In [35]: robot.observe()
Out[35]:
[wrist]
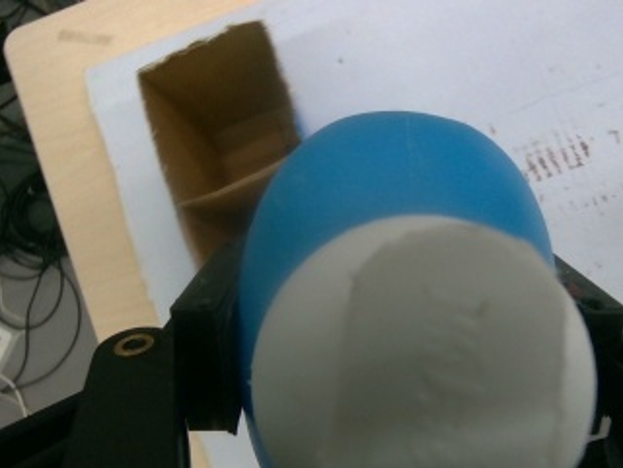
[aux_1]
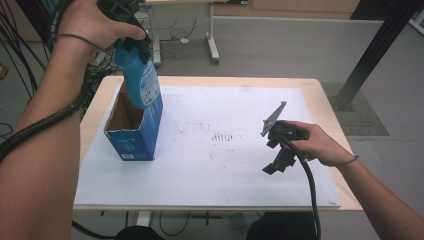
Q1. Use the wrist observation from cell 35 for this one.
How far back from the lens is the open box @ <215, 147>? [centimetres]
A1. Looks like 45 centimeters.

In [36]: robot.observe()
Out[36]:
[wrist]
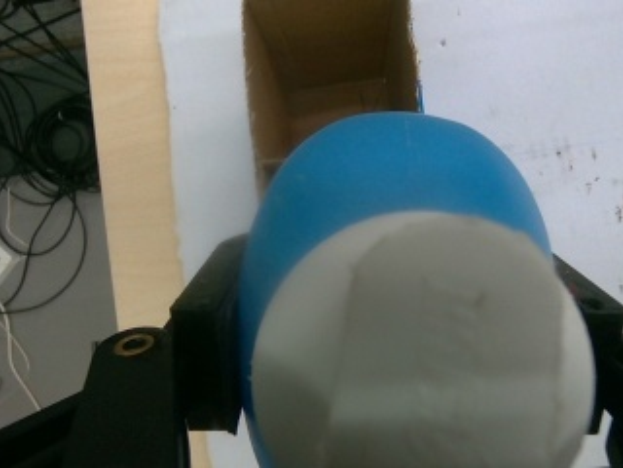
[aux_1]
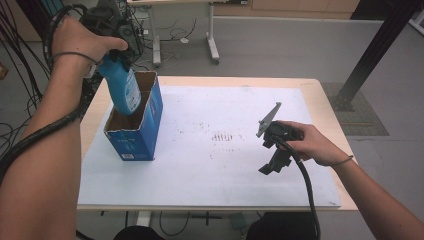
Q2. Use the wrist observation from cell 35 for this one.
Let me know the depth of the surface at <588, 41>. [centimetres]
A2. 42 centimeters from the camera.

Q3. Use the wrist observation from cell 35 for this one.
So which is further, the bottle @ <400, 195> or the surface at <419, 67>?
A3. The farther one is the surface at <419, 67>.

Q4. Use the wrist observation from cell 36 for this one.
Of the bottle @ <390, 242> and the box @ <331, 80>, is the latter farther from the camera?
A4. yep

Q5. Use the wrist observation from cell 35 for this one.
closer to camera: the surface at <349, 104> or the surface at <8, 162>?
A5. Pretty sure it's the surface at <349, 104>.

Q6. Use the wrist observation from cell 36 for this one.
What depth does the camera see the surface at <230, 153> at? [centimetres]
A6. Roughly 43 centimeters from the viewpoint.

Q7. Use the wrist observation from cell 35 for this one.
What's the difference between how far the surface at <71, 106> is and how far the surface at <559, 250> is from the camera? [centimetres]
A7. 8 centimeters behind.

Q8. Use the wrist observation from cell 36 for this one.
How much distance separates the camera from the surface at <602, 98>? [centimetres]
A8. Its depth is about 38 centimeters.

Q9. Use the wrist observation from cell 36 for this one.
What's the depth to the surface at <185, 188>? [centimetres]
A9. Around 44 centimeters.

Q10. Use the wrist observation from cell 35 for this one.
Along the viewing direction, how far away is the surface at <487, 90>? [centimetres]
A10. Estimated at 43 centimeters.

